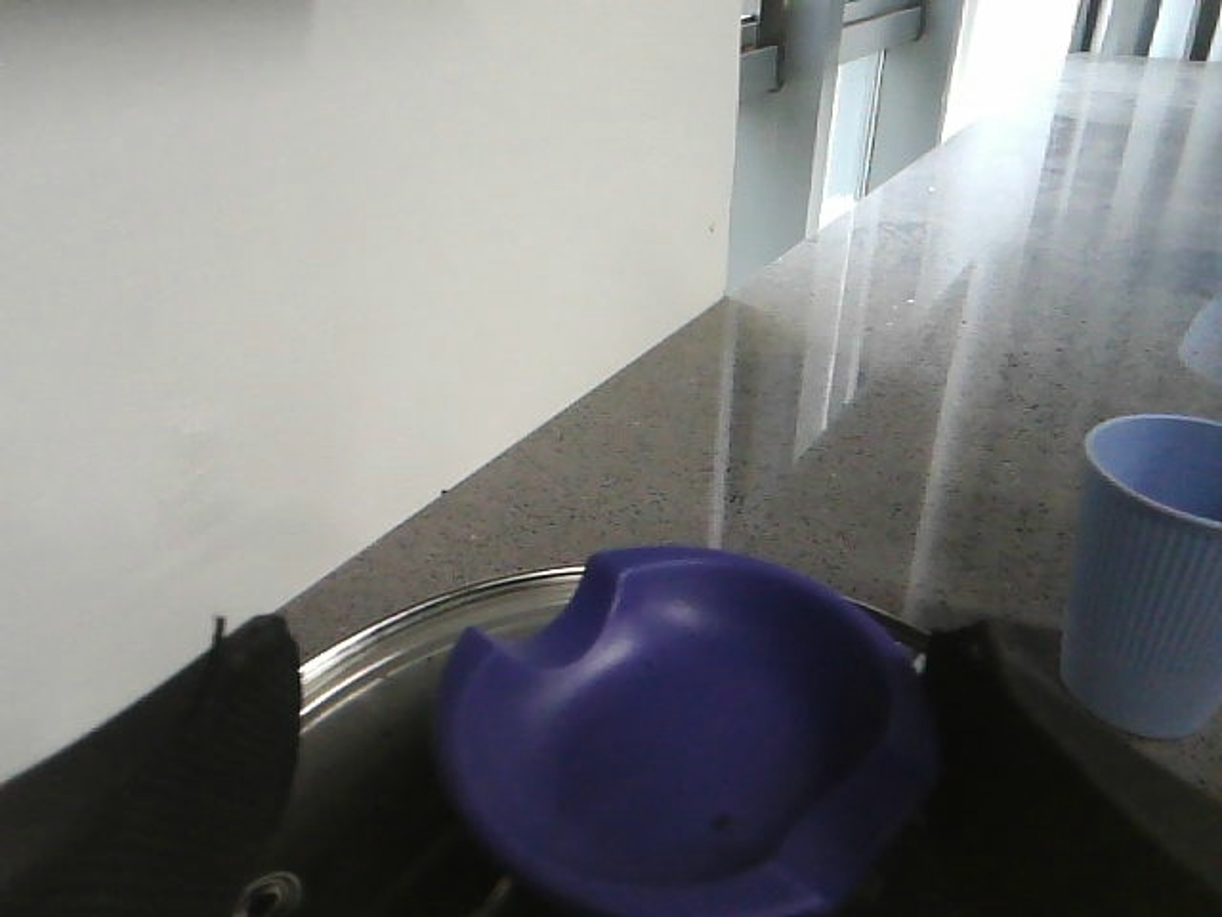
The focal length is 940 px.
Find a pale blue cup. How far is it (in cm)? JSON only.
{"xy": [1142, 621], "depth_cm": 34.6}
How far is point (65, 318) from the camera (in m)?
0.303
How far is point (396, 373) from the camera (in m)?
0.445
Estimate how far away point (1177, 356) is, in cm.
65.5
